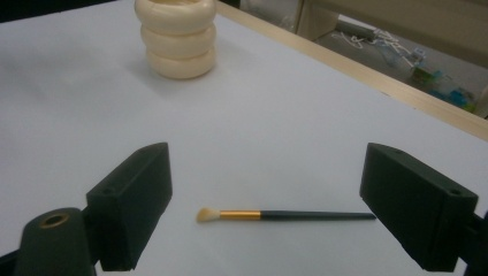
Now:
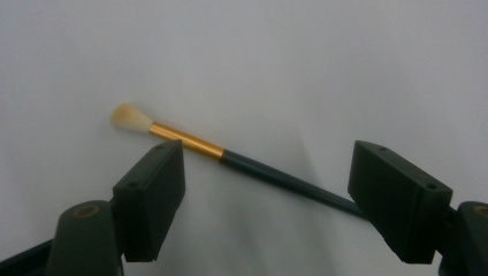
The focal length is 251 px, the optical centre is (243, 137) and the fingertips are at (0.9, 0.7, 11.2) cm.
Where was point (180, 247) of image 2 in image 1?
out of view
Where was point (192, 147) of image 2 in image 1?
[243, 215]
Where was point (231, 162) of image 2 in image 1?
[266, 215]
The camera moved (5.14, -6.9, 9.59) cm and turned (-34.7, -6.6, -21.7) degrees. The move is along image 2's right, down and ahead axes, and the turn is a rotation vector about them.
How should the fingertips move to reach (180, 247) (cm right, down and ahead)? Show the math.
Match in image 1: out of view, so can't triangulate
Depth by eye ≈ 12.1 cm
Right of the camera = (x - centre x) · depth / focal length = (180 - 243) · 12.1 / 251 = -3.0 cm
Down from the camera = (y - centre y) · depth / focal length = (247 - 137) · 12.1 / 251 = 5.3 cm
Offset = (right, down, depth) - fingertips = (-3.0, 5.3, 12.1) - (0.9, 0.7, 11.2) = (-3.9, 4.6, 0.9) cm
Between the fingers? no
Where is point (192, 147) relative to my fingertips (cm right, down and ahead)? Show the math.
Match in image 1: (243, 215)
Lens distortion: small
Corrected for the turn = (243, 215) rotated by (34.7, 6.6, 21.7) degrees = (273, 62)
Disparity in y = 62 - 147 = -85 px
Pixels from centre = 62 - 137 = -75 px
Depth = (focal length · move down - pixels from centre · move ahead) / disparity = (251 · (-6.9) - (-75) · 9.59) / (-85) = (-1731.9 - (-719.25)) / (-85) = -1012.65 / (-85) = 11.9 cm
Right of the camera = (x - centre x) · depth / focal length = (192 - 243) · 11.9 / 251 = -2.4 cm
Down from the camera = (y - centre y) · depth / focal length = (147 - 137) · 11.9 / 251 = 0.5 cm
Offset = (right, down, depth) - fingertips = (-2.4, 0.5, 11.9) - (0.9, 0.7, 11.2) = (-3.3, -0.2, 0.7) cm
Between the fingers? maybe
